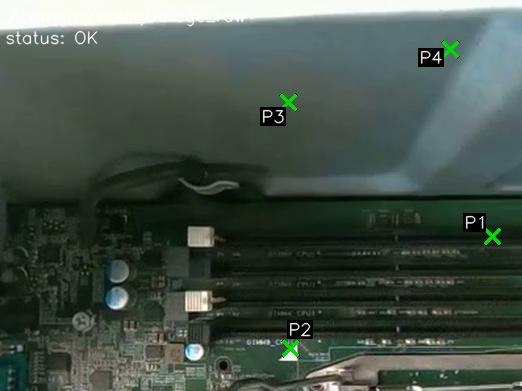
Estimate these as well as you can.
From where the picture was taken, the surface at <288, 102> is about ten centimetres away.
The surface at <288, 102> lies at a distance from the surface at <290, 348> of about ten centimetres.
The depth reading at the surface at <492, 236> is seventeen centimetres.
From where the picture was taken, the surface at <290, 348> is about seventeen centimetres away.
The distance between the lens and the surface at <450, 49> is seven centimetres.
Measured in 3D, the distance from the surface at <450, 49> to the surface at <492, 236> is twelve centimetres.
